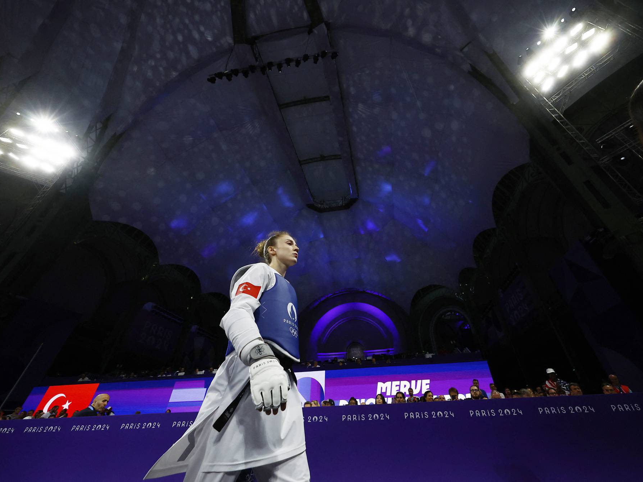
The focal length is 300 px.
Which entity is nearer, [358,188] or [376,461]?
[376,461]

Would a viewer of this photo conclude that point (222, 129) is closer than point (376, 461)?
No

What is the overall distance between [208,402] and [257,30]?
1255 centimetres

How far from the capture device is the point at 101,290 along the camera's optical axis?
52.5 ft

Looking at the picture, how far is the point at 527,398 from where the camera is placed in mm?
3594

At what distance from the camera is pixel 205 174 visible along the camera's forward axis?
13739mm

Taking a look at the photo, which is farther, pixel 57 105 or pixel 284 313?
pixel 57 105

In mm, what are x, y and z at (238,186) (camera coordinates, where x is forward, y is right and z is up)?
(14757, -4088, 2684)

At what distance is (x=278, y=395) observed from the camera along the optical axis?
3.82 ft

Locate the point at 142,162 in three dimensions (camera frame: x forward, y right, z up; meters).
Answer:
(12.43, -7.45, 3.25)

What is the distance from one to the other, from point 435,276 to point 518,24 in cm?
1243

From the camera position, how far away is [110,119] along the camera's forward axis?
10955mm

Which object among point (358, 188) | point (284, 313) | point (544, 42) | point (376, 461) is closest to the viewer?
point (284, 313)

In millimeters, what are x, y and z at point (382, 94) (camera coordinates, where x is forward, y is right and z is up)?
(11948, 2388, 5719)

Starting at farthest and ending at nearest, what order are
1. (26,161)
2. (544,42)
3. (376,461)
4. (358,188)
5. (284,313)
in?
(358,188) > (26,161) > (544,42) > (376,461) > (284,313)

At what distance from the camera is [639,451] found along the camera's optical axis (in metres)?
3.13

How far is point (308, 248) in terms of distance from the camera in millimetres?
18688

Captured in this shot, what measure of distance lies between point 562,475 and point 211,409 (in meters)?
3.82

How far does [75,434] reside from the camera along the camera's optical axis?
4.10m

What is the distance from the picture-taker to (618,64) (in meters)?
9.12

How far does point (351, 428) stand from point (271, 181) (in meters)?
13.0

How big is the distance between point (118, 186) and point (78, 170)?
182 centimetres

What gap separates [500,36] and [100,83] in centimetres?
1297
